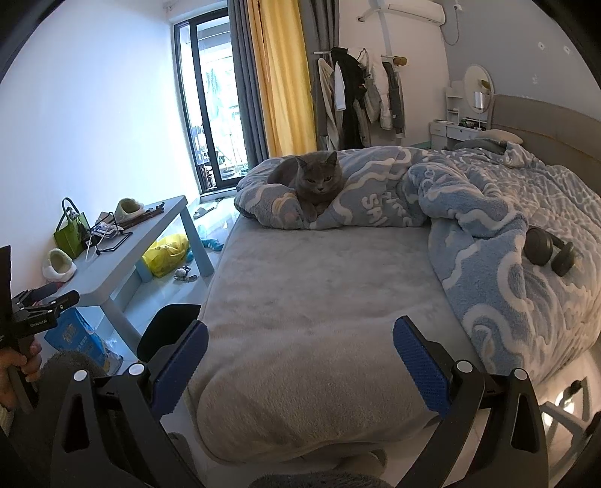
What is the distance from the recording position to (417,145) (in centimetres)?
208.7

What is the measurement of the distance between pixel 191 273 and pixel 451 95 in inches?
117.81

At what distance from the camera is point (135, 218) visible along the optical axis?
2.522 ft

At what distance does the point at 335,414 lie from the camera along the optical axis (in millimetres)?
199

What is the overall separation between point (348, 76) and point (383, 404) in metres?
2.099

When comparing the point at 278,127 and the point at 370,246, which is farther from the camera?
the point at 278,127

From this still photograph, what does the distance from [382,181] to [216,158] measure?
2284mm

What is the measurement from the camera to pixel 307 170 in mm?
514

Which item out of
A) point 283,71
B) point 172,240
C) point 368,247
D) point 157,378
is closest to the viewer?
point 157,378

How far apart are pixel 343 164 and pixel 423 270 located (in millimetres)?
400

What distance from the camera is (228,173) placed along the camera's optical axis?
247.3 centimetres

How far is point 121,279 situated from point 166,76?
2.195 metres

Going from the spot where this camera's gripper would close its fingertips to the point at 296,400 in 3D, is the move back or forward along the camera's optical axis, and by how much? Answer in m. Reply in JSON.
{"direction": "forward", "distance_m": 0.085}

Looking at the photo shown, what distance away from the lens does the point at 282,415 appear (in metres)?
0.202

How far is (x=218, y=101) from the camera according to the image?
197.2cm

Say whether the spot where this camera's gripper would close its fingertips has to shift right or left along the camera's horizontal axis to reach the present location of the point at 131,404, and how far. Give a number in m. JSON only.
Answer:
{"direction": "left", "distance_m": 0.051}

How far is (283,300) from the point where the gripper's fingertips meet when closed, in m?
0.217

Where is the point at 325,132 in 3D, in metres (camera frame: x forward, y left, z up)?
(1.762, -0.218, 1.023)

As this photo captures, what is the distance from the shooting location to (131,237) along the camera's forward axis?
0.663 meters

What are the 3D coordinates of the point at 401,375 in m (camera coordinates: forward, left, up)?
(0.221, -0.117, -0.141)

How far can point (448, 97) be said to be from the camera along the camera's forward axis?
1.734 metres

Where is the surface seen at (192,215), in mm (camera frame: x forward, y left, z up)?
(2022, 1025, 361)

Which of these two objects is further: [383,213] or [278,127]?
[278,127]

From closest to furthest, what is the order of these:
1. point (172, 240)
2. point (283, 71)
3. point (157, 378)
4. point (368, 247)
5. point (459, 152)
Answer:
point (157, 378) → point (368, 247) → point (459, 152) → point (172, 240) → point (283, 71)

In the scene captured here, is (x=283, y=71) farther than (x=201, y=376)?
Yes

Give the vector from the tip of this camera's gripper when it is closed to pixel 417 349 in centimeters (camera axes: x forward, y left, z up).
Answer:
(-4.7, -4.9, -0.4)

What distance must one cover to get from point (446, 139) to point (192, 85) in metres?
2.750
